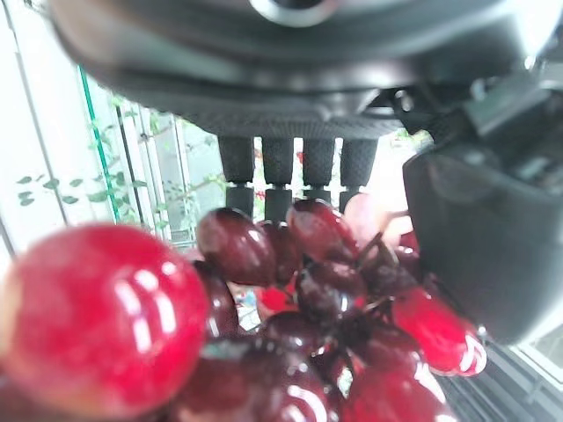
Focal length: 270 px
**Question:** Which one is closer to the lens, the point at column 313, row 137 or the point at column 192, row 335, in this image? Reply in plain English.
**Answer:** The point at column 192, row 335, by the look of it.

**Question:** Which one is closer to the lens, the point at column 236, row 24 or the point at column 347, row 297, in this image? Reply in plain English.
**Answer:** The point at column 236, row 24, by the look of it.

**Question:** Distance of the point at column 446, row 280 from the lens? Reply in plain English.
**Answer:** I'd say 0.074 m.

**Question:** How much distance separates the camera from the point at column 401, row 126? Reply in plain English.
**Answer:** It's 0.074 m away.

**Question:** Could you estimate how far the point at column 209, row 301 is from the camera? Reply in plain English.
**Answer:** Roughly 0.072 m.

